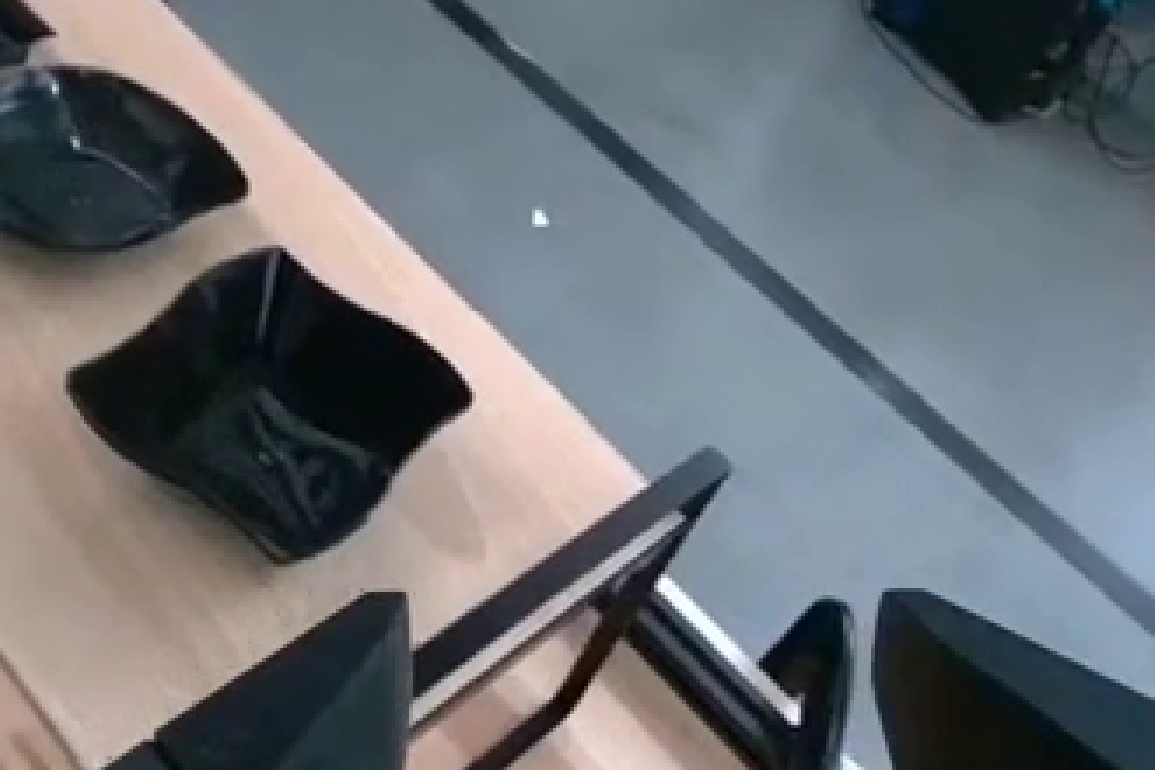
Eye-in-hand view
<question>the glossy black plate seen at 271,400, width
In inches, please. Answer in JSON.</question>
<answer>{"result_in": 3.4}</answer>
